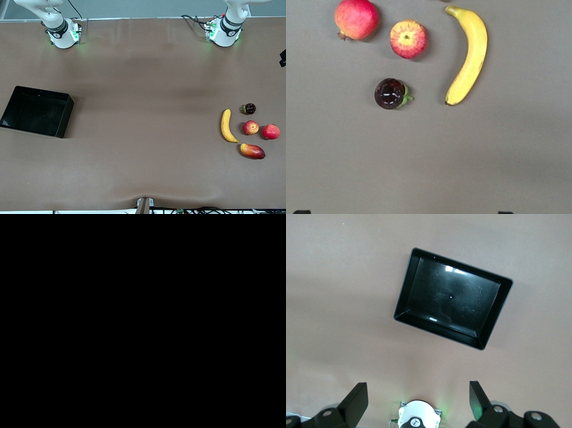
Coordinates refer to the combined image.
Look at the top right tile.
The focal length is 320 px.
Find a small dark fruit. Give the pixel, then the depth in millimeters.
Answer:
(391,93), 602 millimeters

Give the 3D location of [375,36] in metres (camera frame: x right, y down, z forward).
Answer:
(-0.108, -0.142, 0.634)

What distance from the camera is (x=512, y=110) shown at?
643 mm

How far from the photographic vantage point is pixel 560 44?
61.6cm

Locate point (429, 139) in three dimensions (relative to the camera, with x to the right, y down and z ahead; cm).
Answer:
(0.0, 7.0, 66.3)

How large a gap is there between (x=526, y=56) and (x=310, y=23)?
43.9cm

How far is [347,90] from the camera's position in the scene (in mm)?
655

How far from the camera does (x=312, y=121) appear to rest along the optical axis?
2.201ft

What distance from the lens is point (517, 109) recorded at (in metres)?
0.642

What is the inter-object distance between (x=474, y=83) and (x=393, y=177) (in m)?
0.266

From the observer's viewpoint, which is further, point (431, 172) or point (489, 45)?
point (431, 172)

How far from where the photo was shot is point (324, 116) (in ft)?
2.191

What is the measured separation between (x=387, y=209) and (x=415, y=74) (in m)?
0.309

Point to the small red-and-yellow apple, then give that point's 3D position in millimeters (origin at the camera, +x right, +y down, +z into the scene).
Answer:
[408, 40], at (-38, -121, 569)

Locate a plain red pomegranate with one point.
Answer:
(355, 18)

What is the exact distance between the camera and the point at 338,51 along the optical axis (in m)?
0.643

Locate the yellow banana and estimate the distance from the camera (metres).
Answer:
[469,58], 0.595 metres

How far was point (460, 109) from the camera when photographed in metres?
0.649

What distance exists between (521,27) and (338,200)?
53.8 centimetres

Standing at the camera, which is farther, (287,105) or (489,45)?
(287,105)

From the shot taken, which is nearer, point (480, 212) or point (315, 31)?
point (315, 31)
